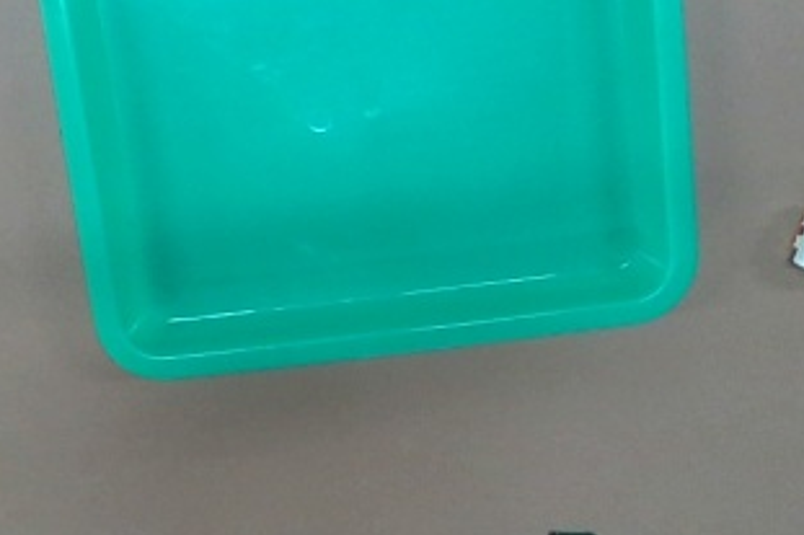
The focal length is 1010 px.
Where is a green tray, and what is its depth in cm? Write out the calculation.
Position in the image: (373, 96)
Endpoints: (66, 144), (684, 69)
Size in the image = √((684 - 66)² + (144 - 69)²) = 623 px
Physical size ≈ 33.0 cm
Depth = focal length · physical size / size in the image = 1010 · 33.0 / 623 = 53.5 cm
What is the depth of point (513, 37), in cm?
55.3
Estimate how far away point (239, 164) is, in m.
0.565
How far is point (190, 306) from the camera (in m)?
0.579
